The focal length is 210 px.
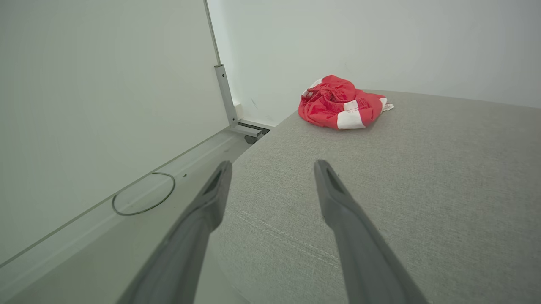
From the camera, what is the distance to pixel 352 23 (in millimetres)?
643

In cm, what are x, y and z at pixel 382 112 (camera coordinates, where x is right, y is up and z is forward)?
(21.0, 9.3, 39.4)

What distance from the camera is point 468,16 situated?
489 mm

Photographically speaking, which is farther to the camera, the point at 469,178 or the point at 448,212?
the point at 469,178

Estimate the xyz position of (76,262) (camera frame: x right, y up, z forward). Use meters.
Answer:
(-0.579, -0.300, 0.581)

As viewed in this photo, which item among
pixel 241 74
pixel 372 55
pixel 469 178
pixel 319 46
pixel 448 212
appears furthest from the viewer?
pixel 241 74

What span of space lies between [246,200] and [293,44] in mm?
712

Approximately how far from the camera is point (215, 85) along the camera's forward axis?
3.126 feet

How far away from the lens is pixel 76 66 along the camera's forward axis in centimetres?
54.8

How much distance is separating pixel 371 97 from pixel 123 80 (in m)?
0.729

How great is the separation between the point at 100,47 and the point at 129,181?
1.452 ft

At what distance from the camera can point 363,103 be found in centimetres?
35.1

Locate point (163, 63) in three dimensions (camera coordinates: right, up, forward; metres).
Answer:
(-0.394, 0.357, 0.741)

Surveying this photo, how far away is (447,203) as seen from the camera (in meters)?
0.221

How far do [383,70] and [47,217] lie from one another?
1.117 metres

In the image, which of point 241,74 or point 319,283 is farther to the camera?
point 241,74

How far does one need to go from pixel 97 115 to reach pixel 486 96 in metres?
1.124

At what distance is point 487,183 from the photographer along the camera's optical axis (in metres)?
0.228

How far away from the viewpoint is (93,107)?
1.983ft

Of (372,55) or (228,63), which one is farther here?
(228,63)

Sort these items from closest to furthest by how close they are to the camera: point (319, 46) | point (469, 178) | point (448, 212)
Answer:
point (448, 212), point (469, 178), point (319, 46)

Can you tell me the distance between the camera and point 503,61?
491 mm

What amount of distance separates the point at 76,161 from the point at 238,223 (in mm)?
635
